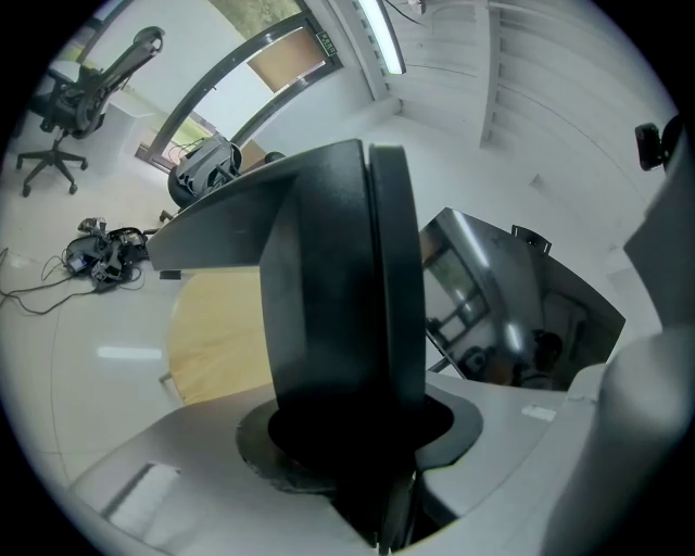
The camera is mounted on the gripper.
What's the as-the-crow-flies distance from the spot at pixel <480, 166> to the table at pixel <217, 337>? Tell me briefly.
About 1990 mm apart.
how much deeper in the frame is the spot at pixel <455, 166> than the table at pixel <217, 337>
Tell me briefly.
Around 927 mm, I think.
Not the pixel distance, the real one: how far is the spot at pixel <496, 352> from the spot at pixel <455, 166>? Answer in a sentence.
I get 1527 mm.
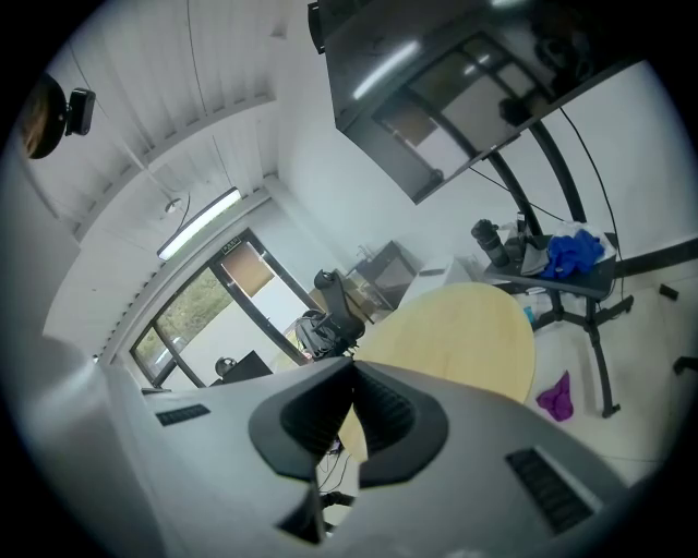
What's the as-the-crow-flies distance from the table at pixel <457, 334> to the spot at pixel <322, 293>? Tell me briefly.
About 1477 mm apart.
how much deeper in the frame is the spot at pixel <322, 293> than the table at pixel <457, 334>
Tell me briefly.
Around 1368 mm, I think.
Not the pixel distance, the real one: how far is the spot at pixel <468, 233> from the spot at pixel <334, 328>? Answer in a sentence.
I get 1185 mm.
